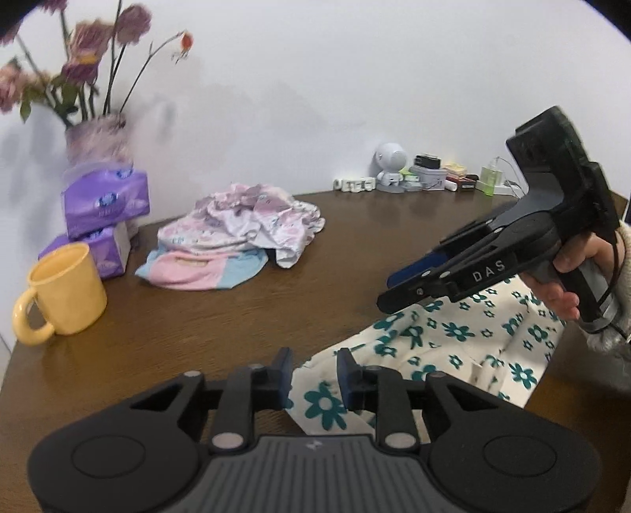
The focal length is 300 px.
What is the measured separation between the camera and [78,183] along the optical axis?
0.946ft

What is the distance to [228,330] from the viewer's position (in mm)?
284

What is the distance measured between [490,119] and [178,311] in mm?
1209

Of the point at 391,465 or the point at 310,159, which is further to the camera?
the point at 310,159

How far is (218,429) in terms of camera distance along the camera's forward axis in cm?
6.3

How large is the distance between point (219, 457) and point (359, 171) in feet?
2.596

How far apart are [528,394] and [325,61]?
0.738 meters

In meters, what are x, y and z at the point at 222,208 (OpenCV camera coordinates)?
(-0.128, -0.108, 0.385)

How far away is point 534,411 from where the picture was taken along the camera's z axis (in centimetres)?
19.3

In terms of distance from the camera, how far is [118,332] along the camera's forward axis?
0.888ft

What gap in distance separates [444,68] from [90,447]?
3.458 ft

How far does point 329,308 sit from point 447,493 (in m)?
0.279

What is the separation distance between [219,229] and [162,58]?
415mm

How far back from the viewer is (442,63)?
0.651 meters

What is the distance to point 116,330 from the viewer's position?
27.3cm

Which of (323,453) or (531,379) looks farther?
(531,379)

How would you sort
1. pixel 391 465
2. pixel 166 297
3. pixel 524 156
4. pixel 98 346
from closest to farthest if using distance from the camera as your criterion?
pixel 391 465 < pixel 524 156 < pixel 98 346 < pixel 166 297

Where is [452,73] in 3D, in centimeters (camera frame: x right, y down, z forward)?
(44.3, -68.6, 68.4)

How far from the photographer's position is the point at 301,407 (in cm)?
18.1

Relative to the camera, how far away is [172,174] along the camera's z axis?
0.540 m

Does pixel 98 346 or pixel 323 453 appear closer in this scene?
pixel 323 453

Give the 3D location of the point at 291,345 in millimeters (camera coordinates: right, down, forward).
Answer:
(-22, 55, 271)

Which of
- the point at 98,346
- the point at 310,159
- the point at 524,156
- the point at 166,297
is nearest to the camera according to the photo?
the point at 524,156
